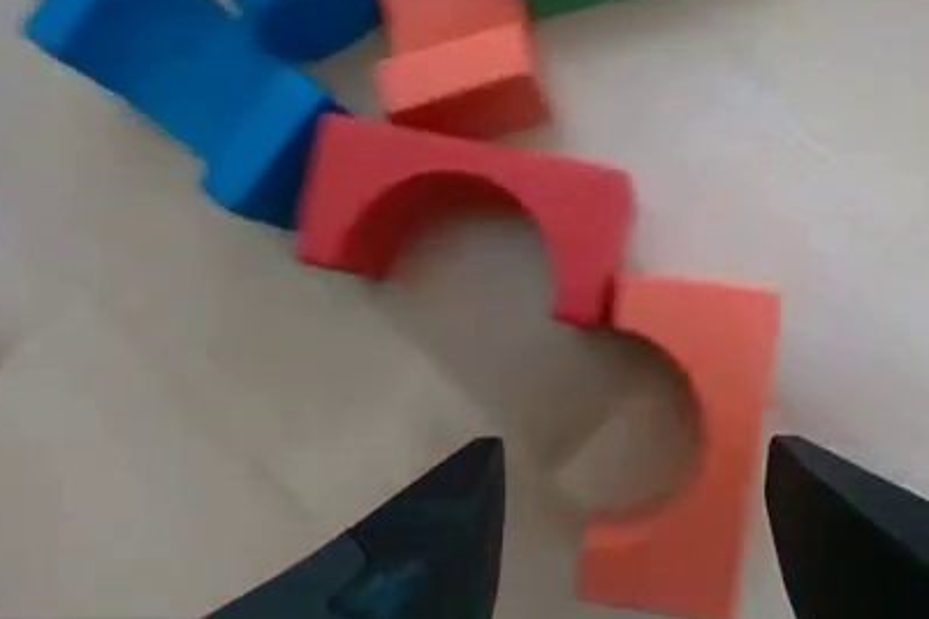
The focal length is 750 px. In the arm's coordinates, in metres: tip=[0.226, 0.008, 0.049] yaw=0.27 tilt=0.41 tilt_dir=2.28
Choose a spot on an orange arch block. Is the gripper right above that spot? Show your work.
Orange arch block: pixel (733, 453)
Going straight down, the gripper lands at: (669, 430)
Gap right in the picture ≈ 0.012 m
Gap up in the picture ≈ 0.000 m
Picture right, in the arm's axes = (cos(yaw), sin(yaw)) = (cos(0.27), sin(0.27)) = (0.964, 0.267)
Picture up, in the arm's axes = (-sin(yaw), cos(yaw)) = (-0.267, 0.964)
Move = gap right × picture right + gap up × picture up = 0.012 × (0.964, 0.267) + 0.000 × (-0.267, 0.964) = (0.012, 0.003) m
New position = tip + move = (0.226, 0.008) + (0.012, 0.003) = (0.238, 0.011) m
Length of the move = √(0.012² + 0.003²) = 0.012 m
Lined up (within 0.02 m)? 0.012 < 0.02, so yes
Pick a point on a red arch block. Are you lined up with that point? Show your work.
Red arch block: pixel (496, 163)
Going straight down, the gripper lands at: (669, 430)
Gap right in the picture ≈ -0.030 m
Gap up in the picture ≈ 0.053 m
Picture right, in the arm's axes = (cos(yaw), sin(yaw)) = (cos(0.27), sin(0.27)) = (0.964, 0.267)
Picture up, in the arm's axes = (-sin(yaw), cos(yaw)) = (-0.267, 0.964)
Move = gap right × picture right + gap up × picture up = -0.030 × (0.964, 0.267) + 0.053 × (-0.267, 0.964) = (-0.043, 0.043) m
New position = tip + move = (0.226, 0.008) + (-0.043, 0.043) = (0.183, 0.051) m
Length of the move = √((-0.043)² + 0.043²) = 0.061 m
Lined up (within 0.02 m)? 0.061 ≥ 0.02, so no
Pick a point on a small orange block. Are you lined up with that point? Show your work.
Small orange block: pixel (452, 33)
Going straight down, the gripper lands at: (669, 430)
Gap right in the picture ≈ -0.043 m
Gap up in the picture ≈ 0.084 m
Picture right, in the arm's axes = (cos(yaw), sin(yaw)) = (cos(0.27), sin(0.27)) = (0.964, 0.267)
Picture up, in the arm's axes = (-sin(yaw), cos(yaw)) = (-0.267, 0.964)
Move = gap right × picture right + gap up × picture up = -0.043 × (0.964, 0.267) + 0.084 × (-0.267, 0.964) = (-0.064, 0.069) m
New position = tip + move = (0.226, 0.008) + (-0.064, 0.069) = (0.162, 0.077) m
Length of the move = √((-0.064)² + 0.069²) = 0.094 m
Lined up (within 0.02 m)? 0.094 ≥ 0.02, so no
